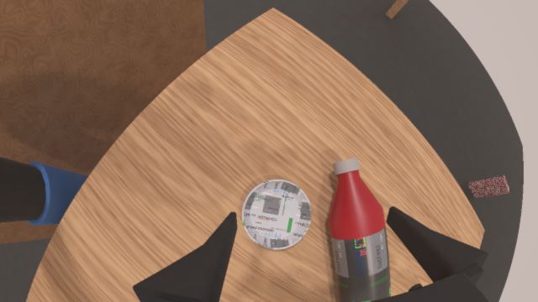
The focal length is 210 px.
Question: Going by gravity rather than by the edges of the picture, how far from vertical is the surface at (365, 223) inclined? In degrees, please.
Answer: 72°

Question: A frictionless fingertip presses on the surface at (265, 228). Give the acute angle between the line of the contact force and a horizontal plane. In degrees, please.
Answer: 90°

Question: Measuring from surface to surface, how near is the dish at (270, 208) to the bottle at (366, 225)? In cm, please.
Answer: 2 centimeters

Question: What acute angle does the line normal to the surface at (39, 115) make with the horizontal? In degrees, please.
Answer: 0°

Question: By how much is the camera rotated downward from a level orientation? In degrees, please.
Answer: 73°

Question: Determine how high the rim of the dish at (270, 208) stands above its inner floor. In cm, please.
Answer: 1 centimeter

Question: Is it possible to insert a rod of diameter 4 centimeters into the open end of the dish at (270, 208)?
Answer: Yes

